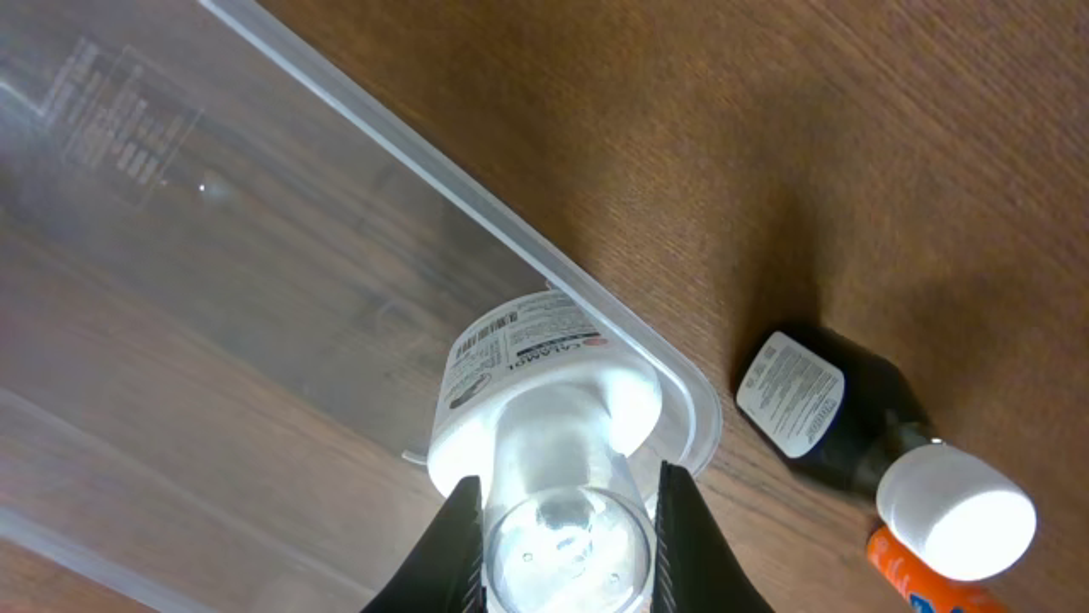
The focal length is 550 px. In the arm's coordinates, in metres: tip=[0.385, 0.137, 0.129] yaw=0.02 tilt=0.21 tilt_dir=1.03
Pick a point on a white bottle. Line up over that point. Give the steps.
White bottle: pixel (550, 397)
Spot straight below the gripper: (538, 507)
Error right in the picture ~ 0.004 m
Error up in the picture ~ 0.012 m
Picture right, in the arm's axes = (cos(yaw), sin(yaw)) = (cos(0.02), sin(0.02)) = (1.000, 0.020)
Picture up, in the arm's axes = (-sin(yaw), cos(yaw)) = (-0.020, 1.000)
Move = error right * picture right + error up * picture up = 0.004 * (1.000, 0.020) + 0.012 * (-0.020, 1.000) = (0.004, 0.012) m
Target = tip + move = (0.385, 0.137) + (0.004, 0.012) = (0.389, 0.149) m
Distance to move = sqrt(0.004**2 + 0.012**2) = 0.013 m
Already lined up (within 0.02 m)? 0.013 < 0.02, so yes
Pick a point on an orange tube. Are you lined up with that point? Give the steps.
Orange tube: pixel (890, 559)
Spot straight below the gripper: (538, 507)
Error right in the picture ~ 0.183 m
Error up in the picture ~ -0.128 m
Picture right, in the arm's axes = (cos(yaw), sin(yaw)) = (cos(0.02), sin(0.02)) = (1.000, 0.020)
Picture up, in the arm's axes = (-sin(yaw), cos(yaw)) = (-0.020, 1.000)
Move = error right * picture right + error up * picture up = 0.183 * (1.000, 0.020) + (-0.128) * (-0.020, 1.000) = (0.186, -0.124) m
Target = tip + move = (0.385, 0.137) + (0.186, -0.124) = (0.571, 0.013) m
Distance to move = sqrt(0.186**2 + (-0.124)**2) = 0.224 m
Lined up (within 0.02 m)? 0.224 >= 0.02, so no
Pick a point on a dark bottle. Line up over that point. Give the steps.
Dark bottle: pixel (826, 399)
Spot straight below the gripper: (538, 507)
Error right in the picture ~ 0.106 m
Error up in the picture ~ -0.020 m (measured parallel to the ground, though from here the point appears above the landing spot)
Picture right, in the arm's axes = (cos(yaw), sin(yaw)) = (cos(0.02), sin(0.02)) = (1.000, 0.020)
Picture up, in the arm's axes = (-sin(yaw), cos(yaw)) = (-0.020, 1.000)
Move = error right * picture right + error up * picture up = 0.106 * (1.000, 0.020) + (-0.020) * (-0.020, 1.000) = (0.106, -0.018) m
Target = tip + move = (0.385, 0.137) + (0.106, -0.018) = (0.491, 0.119) m
Distance to move = sqrt(0.106**2 + (-0.018)**2) = 0.108 m
Already lined up (within 0.02 m)? 0.108 >= 0.02, so no
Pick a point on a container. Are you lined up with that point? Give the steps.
Container: pixel (259, 256)
Spot straight below the gripper: (538, 507)
Error right in the picture ~ -0.095 m
Error up in the picture ~ 0.022 m
Picture right, in the arm's axes = (cos(yaw), sin(yaw)) = (cos(0.02), sin(0.02)) = (1.000, 0.020)
Picture up, in the arm's axes = (-sin(yaw), cos(yaw)) = (-0.020, 1.000)
Move = error right * picture right + error up * picture up = -0.095 * (1.000, 0.020) + 0.022 * (-0.020, 1.000) = (-0.095, 0.020) m
Target = tip + move = (0.385, 0.137) + (-0.095, 0.020) = (0.290, 0.157) m
Distance to move = sqrt((-0.095)**2 + 0.020**2) = 0.097 m
Lined up (within 0.02 m)? 0.097 >= 0.02, so no
